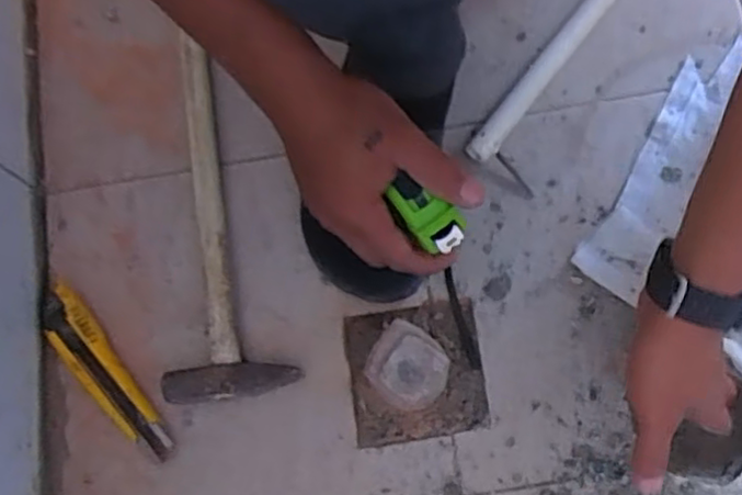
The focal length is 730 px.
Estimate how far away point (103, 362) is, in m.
0.53
